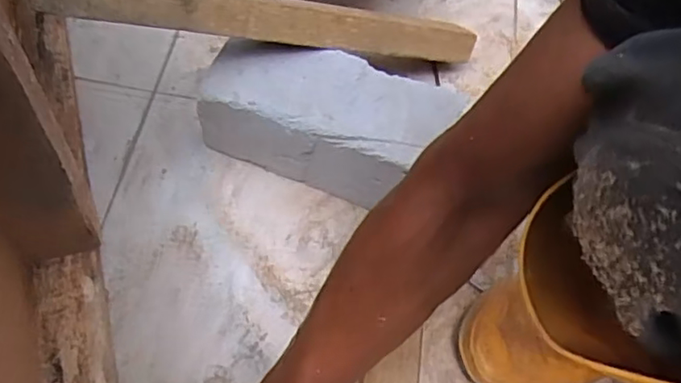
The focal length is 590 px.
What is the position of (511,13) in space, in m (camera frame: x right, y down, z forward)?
(0.214, -0.225, 0.743)

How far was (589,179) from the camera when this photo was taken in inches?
8.65

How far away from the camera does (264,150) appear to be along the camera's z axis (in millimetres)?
579

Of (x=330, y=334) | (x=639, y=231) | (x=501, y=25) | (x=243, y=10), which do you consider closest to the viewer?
(x=639, y=231)

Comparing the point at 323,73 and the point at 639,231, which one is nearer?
the point at 639,231

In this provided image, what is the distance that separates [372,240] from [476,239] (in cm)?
6.4

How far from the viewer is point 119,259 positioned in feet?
1.808

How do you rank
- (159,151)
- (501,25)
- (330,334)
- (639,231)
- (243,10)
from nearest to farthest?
(639,231) → (330,334) → (243,10) → (159,151) → (501,25)

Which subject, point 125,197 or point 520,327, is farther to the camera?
point 125,197

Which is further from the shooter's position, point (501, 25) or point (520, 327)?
point (501, 25)

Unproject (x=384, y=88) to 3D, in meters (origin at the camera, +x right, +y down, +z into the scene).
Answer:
(0.040, -0.096, 0.543)

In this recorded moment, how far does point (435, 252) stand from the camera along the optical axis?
0.370 m

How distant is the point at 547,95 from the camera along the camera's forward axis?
1.007ft

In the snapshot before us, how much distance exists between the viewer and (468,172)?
33.6cm

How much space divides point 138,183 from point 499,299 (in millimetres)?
364

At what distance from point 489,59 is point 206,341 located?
0.455 metres

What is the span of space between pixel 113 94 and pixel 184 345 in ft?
0.974

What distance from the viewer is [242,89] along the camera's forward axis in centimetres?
53.0

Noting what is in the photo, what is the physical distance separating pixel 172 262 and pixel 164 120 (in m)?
0.164

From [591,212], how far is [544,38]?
131 mm

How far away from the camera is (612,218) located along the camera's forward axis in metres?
0.210

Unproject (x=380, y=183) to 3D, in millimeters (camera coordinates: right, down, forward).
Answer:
(37, -8, 546)

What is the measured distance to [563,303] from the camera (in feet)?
1.298
